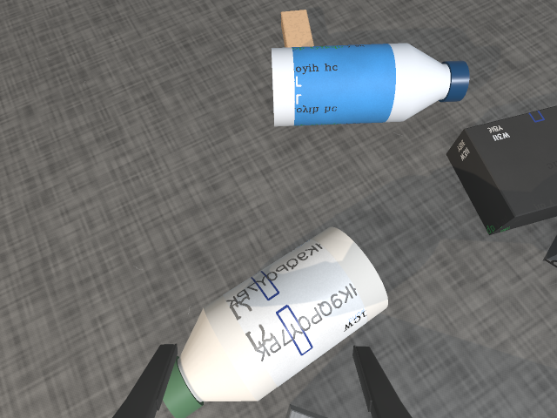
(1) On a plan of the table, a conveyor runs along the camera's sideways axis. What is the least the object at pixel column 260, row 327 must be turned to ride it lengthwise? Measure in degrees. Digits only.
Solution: 33
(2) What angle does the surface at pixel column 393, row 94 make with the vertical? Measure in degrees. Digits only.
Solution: 34
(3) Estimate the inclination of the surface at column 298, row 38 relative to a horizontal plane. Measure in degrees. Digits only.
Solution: 0
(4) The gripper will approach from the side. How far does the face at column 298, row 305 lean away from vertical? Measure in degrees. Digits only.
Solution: 84
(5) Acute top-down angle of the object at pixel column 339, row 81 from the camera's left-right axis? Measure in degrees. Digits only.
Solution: 2
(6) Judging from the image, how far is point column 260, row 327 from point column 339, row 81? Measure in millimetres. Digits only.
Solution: 173
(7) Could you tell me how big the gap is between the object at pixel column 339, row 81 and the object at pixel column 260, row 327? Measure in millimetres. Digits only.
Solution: 89
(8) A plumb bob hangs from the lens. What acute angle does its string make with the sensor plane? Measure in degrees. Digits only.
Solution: 66
